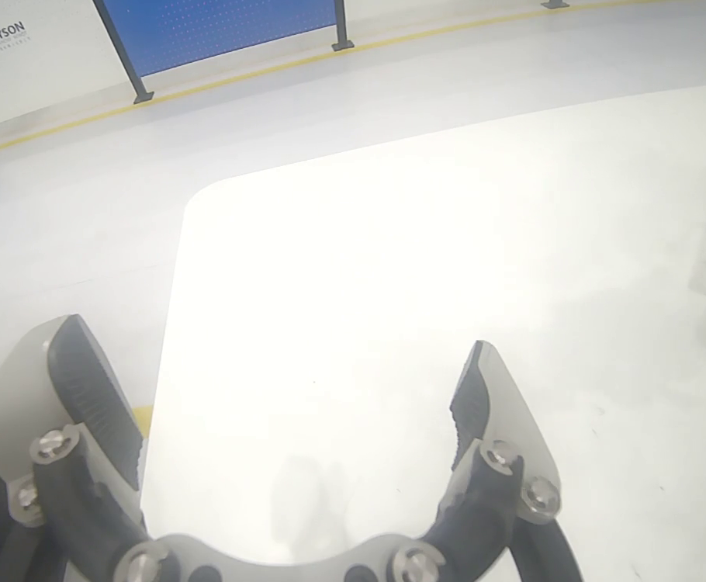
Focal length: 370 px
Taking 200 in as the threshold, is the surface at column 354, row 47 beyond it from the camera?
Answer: no
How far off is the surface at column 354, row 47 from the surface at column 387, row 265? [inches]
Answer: 112.2 in
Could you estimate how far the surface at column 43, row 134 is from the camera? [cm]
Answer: 253.1 cm
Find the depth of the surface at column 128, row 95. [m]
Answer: 2.595 m
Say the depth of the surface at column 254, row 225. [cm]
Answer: 40.3 cm
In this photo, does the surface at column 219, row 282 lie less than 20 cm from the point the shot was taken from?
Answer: no
